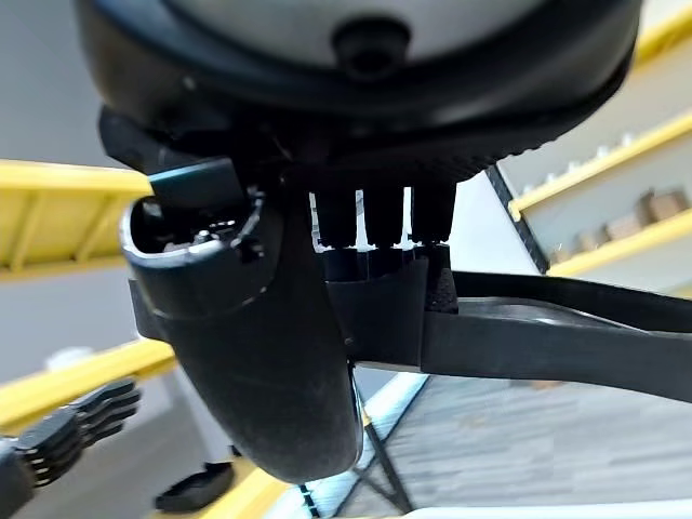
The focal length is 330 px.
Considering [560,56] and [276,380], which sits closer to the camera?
[560,56]

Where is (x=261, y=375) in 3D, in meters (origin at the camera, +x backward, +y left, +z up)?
(-0.065, 0.016, -0.021)

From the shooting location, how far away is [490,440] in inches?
57.93

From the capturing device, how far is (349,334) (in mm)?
91

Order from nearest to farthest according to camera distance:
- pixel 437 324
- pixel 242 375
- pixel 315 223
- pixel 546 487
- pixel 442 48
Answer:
pixel 442 48
pixel 242 375
pixel 437 324
pixel 315 223
pixel 546 487

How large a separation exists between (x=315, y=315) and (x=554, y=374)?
0.243 feet

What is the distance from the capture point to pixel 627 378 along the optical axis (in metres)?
0.095

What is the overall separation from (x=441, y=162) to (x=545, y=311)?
0.181 ft

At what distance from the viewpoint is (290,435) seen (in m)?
0.076

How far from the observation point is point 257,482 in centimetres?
72.5

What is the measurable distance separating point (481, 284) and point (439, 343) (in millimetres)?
72

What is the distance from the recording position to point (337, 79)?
0.045 metres

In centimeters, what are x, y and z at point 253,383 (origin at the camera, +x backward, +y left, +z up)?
(-6.6, 1.8, -2.3)

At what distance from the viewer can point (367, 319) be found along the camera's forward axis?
90 millimetres

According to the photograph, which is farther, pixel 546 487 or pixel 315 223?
pixel 546 487

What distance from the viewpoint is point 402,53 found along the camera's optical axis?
0.143ft

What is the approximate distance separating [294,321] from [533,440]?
1.650 metres

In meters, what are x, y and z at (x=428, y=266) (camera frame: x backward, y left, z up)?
(-0.096, -0.025, 0.001)

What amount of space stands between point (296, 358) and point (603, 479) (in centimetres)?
139.8

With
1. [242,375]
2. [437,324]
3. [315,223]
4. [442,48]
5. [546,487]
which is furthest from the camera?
[546,487]

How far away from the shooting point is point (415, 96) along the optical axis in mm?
48

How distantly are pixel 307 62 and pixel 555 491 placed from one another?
4.695 ft
